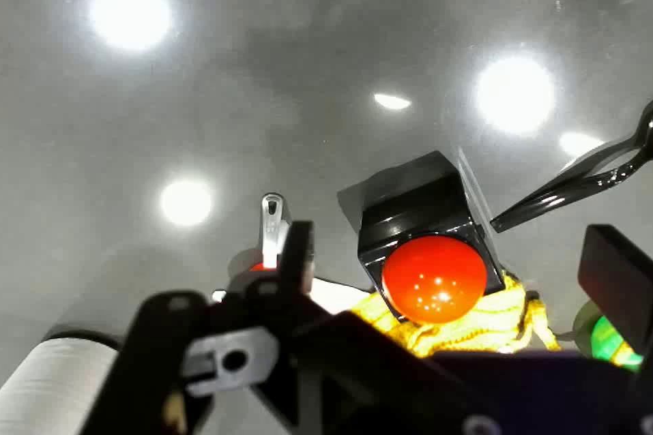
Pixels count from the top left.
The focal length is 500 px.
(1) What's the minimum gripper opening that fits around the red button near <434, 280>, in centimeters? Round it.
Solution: 9cm.
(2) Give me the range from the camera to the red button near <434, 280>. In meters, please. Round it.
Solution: 0.42m.
